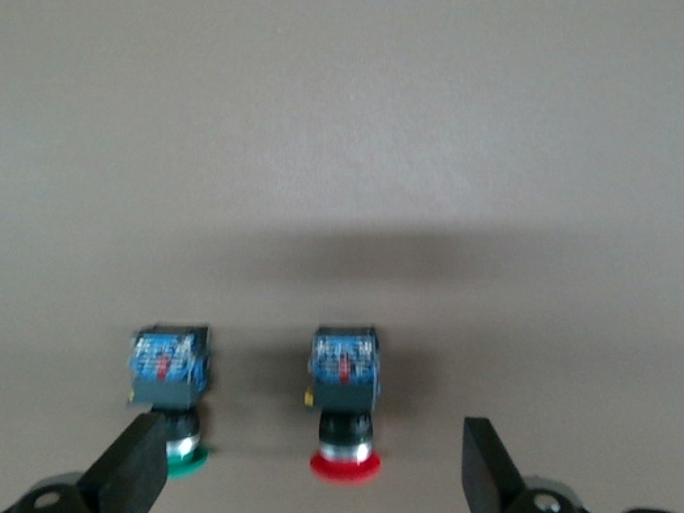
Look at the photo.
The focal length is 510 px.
[request] The red button near (345, 407) is how far from the camera, in millimetres? Leave out the unit.
[reply] 267
[request] The surface at (407, 266) is how far from the camera, in millimetres? Leave out the unit.
[reply] 283
[request] The surface at (266, 107) is how far from the camera, in millimetres? Leave out the unit.
[reply] 280
[request] The surface at (277, 412) is how far from the camera, in millimetres? Leave out the unit.
[reply] 300
[request] The surface at (321, 347) is how far from the camera, in millimetres? Leave out the unit.
[reply] 268
[request] The surface at (591, 118) is how far from the camera, in millimetres? Leave out the unit.
[reply] 264
[request] how far apart the surface at (277, 412) and the red button near (345, 407)
(Unit: millimetres) Leave out the unit.
[reply] 54
[request] Is the surface at (330, 148) nearer than 200 millimeters to the camera or not? Return a boolean.
[reply] False
